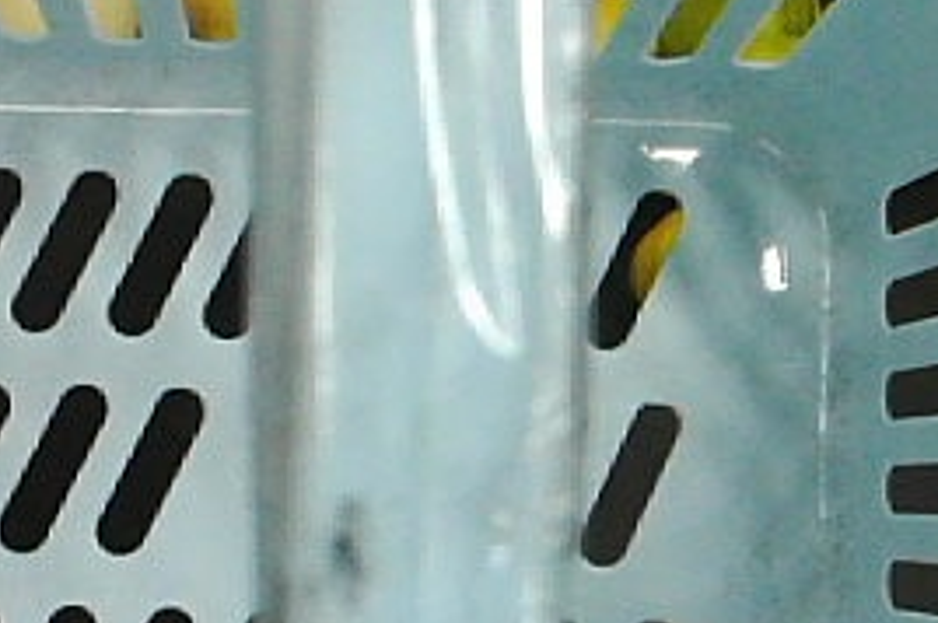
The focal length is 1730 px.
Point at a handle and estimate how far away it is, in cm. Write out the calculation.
Position in the image: (404, 89)
Opposite edges: (256, 400), (571, 403)
Span in the image = √((571 − 256)² + (403 − 400)²) = 315 px
True span ≈ 1.5 cm
Depth = focal length × true span / span in the image = 1730 × 1.5 / 315 = 8.2 cm
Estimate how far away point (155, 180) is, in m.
0.33
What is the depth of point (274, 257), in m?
0.08
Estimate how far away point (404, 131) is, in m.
0.08
